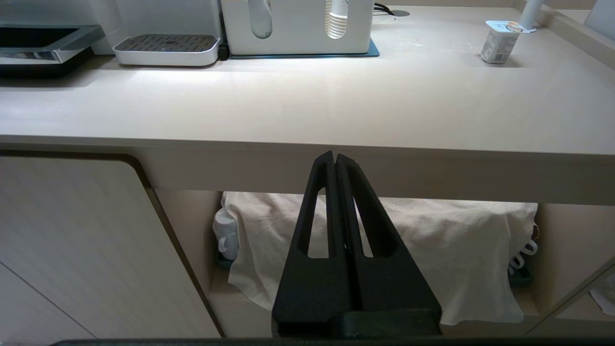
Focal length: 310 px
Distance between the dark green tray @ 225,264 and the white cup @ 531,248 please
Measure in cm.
around 74.2 centimeters
